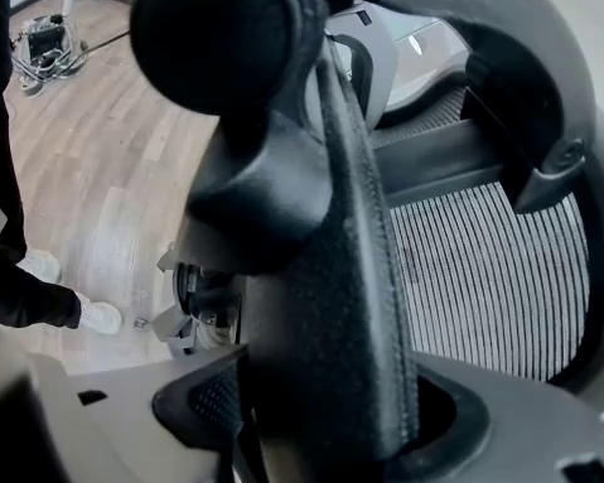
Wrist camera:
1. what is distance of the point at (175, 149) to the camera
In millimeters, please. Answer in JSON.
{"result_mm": 966}
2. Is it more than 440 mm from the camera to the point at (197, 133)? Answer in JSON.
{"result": true}
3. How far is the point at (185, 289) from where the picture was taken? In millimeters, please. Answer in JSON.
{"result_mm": 279}
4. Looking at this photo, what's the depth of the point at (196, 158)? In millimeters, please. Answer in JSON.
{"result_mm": 1045}
